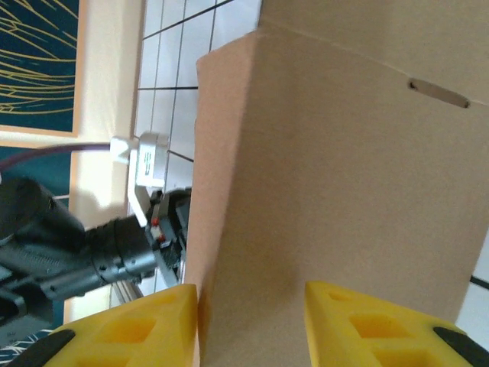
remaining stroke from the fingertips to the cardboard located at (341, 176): 1.9 centimetres
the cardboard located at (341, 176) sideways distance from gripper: 2.9 centimetres to the right
